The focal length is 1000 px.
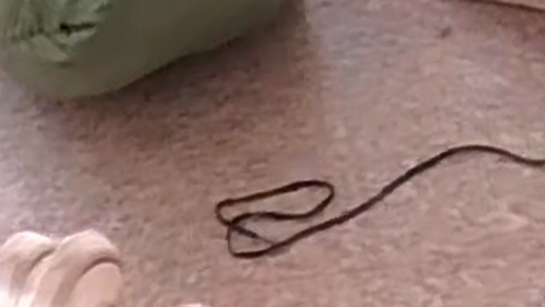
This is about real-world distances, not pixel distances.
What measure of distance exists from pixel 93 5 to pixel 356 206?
35.7 cm

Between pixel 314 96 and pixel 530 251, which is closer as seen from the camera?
pixel 530 251

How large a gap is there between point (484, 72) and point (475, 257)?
0.279 metres

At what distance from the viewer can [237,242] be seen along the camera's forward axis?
3.532 ft

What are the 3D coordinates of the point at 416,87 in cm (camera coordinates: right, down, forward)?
(17.6, -8.1, 121.4)

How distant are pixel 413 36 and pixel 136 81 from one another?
1.178 feet

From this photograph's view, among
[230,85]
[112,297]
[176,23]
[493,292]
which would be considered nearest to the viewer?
[112,297]

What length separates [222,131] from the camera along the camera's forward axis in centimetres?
119.1

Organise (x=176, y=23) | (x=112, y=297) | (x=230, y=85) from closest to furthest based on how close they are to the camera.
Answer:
(x=112, y=297) < (x=176, y=23) < (x=230, y=85)

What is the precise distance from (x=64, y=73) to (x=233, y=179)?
0.721 feet

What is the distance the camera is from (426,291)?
1.017 metres

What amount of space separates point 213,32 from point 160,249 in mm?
268

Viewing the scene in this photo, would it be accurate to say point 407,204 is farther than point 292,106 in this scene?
No

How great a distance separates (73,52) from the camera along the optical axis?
1.082m

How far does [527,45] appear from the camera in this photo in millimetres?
1266

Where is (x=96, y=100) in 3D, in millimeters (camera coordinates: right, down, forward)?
(-215, -65, 1224)

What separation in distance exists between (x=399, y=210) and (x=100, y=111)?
38.7cm

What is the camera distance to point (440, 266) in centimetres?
103.9

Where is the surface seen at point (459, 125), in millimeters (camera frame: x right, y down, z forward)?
(218, -32, 1161)

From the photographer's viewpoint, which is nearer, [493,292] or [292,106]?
[493,292]

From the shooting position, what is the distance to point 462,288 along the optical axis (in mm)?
1017

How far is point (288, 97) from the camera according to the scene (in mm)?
1219

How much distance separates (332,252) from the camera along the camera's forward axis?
1.063 m
